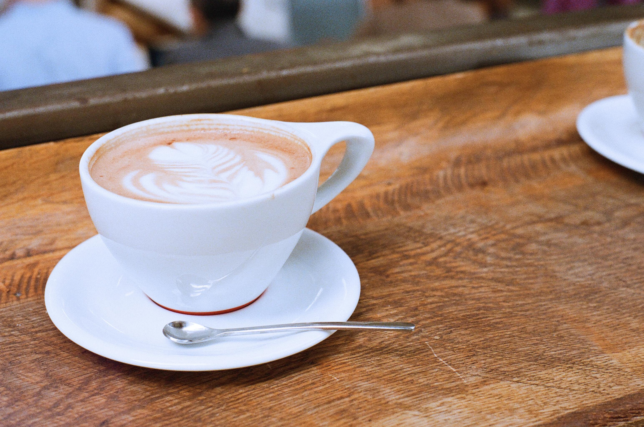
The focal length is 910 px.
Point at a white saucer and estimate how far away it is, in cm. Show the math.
Location: (142, 319)
Edges: (49, 317), (356, 304)
Size in pixels = √((356 − 49)² + (317 − 304)²) = 307 px
Physical size ≈ 14.9 cm
Distance = focal length × physical size / size in pixels = 910 × 14.9 / 307 = 44.2 cm
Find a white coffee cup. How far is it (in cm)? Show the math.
Location: (221, 230)
Edges: (118, 261), (371, 152)
Size in pixels = √((371 − 118)² + (261 − 152)²) = 275 px
Physical size ≈ 12.7 cm
Distance = focal length × physical size / size in pixels = 910 × 12.7 / 275 = 42.0 cm
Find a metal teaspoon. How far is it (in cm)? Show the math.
Location: (211, 333)
Edges: (163, 333), (412, 324)
Size in pixels = √((412 − 163)² + (333 − 324)²) = 249 px
Physical size ≈ 11.5 cm
Distance = focal length × physical size / size in pixels = 910 × 11.5 / 249 = 42.0 cm
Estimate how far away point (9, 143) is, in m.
0.561
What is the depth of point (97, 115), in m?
0.580
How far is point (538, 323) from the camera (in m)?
0.452
